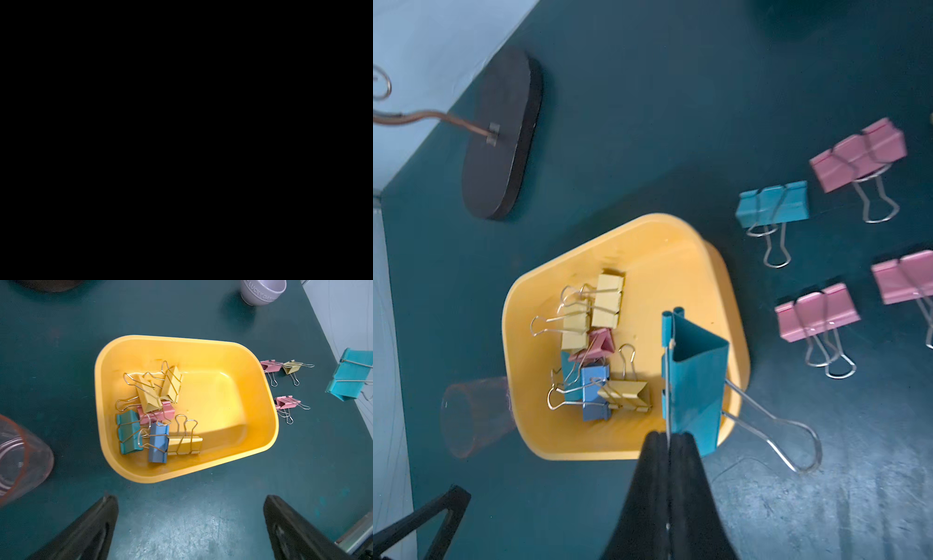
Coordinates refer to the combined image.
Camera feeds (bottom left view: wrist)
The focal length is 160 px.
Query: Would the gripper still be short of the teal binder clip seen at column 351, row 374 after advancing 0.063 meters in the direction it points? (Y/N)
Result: Y
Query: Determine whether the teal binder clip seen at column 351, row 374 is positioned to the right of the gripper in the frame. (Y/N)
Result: Y
